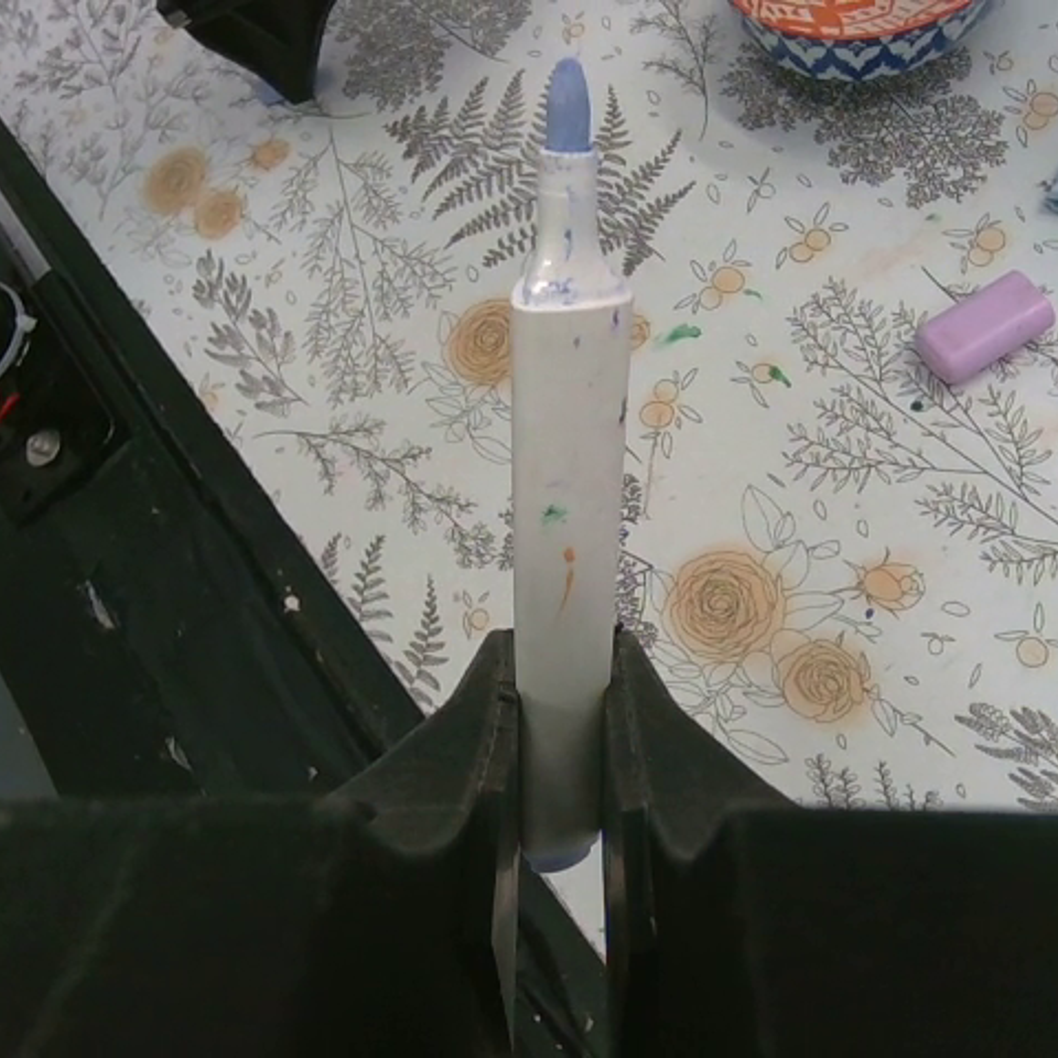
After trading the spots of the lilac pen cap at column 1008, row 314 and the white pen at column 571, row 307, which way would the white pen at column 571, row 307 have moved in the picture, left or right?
right

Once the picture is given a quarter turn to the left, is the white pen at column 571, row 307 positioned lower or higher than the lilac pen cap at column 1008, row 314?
lower

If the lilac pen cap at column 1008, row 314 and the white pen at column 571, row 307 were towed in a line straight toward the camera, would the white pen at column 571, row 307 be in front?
yes

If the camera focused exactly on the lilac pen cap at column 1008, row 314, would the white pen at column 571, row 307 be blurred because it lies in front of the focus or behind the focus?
in front of the focus

